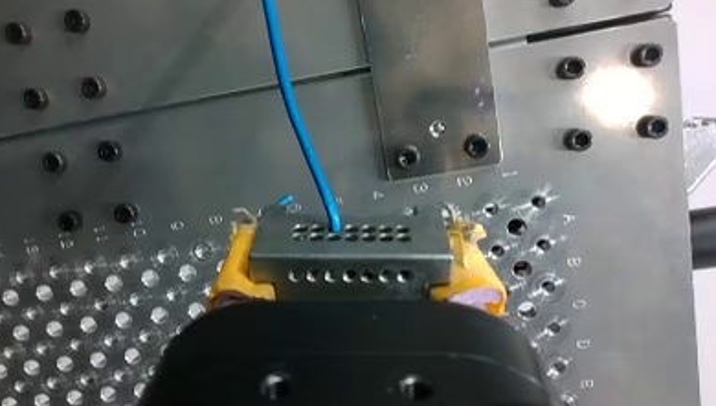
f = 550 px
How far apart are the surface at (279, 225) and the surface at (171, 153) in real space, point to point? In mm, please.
Around 156 millimeters, point to point.
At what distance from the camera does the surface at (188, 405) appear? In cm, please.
Around 7.0 centimeters.
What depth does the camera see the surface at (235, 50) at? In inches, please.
It's roughly 9.8 inches from the lens.
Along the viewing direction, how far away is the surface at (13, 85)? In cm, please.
The camera is 26.5 centimeters from the surface at (13, 85).
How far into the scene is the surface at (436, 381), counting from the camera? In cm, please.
The surface at (436, 381) sits about 7.3 centimeters away.
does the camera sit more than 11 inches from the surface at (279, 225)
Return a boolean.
false
